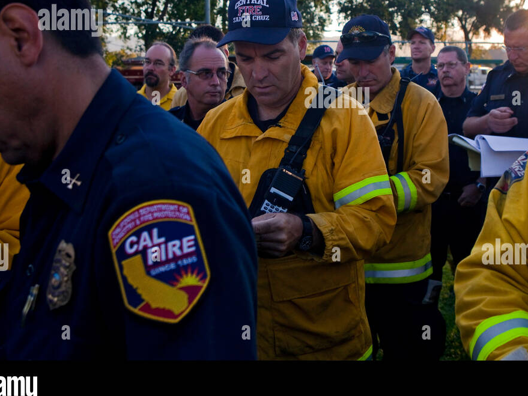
depth at the firefighter holding radio at (301, 184) = 1.4 m.
closest to lens, the cap with text central fire at (261, 14) or the eyeglasses at (363, 37) = The cap with text central fire.
lens-to-white paper on clipboard at (492, 151) distance = 1.9 m.
